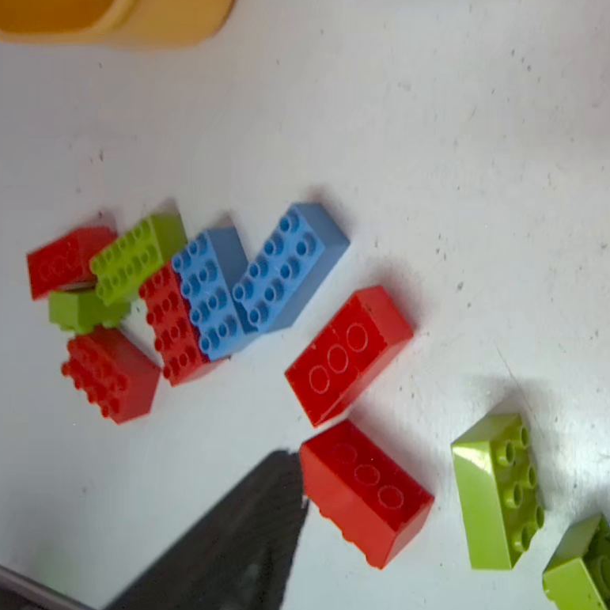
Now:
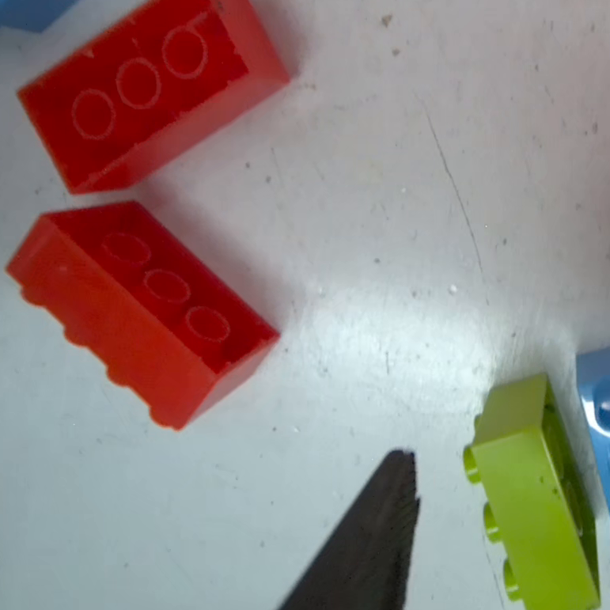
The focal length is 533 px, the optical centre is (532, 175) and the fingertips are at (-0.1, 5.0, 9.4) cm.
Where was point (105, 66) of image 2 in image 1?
[321, 351]
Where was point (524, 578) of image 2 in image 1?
out of view
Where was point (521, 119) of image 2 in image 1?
[549, 335]
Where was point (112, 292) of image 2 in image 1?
[337, 484]
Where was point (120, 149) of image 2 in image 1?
[334, 397]
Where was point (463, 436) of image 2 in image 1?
[543, 565]
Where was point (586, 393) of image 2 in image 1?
out of view
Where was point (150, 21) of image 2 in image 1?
[338, 324]
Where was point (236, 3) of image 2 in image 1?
[379, 300]
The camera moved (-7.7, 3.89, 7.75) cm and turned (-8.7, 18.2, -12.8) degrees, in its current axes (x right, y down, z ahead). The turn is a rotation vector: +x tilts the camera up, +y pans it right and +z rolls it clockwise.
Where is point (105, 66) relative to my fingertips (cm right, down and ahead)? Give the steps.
Same point in image 1: (321, 351)
Lens distortion: small, but non-square pixels can throw off triangulation
Depth by eye ≈ 14.9 cm
Right of the camera ≈ -11.9 cm
Down from the camera ≈ -2.9 cm
From the fingertips = (right, down, depth) - fingertips = (-11.9, -2.9, 14.9) - (-0.1, 5.0, 9.4) = (-11.8, -7.9, 5.5) cm
Between the fingers? no
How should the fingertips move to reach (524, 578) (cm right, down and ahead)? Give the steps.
Same point in image 1: out of view, so can't triangulate
Depth by eye ≈ 13.7 cm
Right of the camera ≈ -0.2 cm
Down from the camera ≈ 9.7 cm
From the fingertips = (right, down, depth) - fingertips = (-0.2, 9.7, 13.7) - (-0.1, 5.0, 9.4) = (-0.1, 4.7, 4.3) cm
Between the fingers? no
